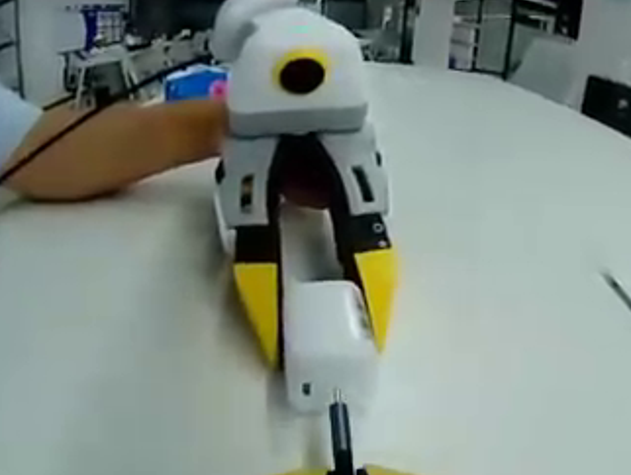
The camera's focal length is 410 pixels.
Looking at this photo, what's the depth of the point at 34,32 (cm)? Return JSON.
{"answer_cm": 387.2}
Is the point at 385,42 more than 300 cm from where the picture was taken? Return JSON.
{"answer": true}
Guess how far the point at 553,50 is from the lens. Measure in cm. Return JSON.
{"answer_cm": 140.9}
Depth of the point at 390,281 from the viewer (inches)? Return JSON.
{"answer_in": 7.6}
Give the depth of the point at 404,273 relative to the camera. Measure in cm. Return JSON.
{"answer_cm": 25.8}
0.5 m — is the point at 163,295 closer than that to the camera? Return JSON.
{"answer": true}
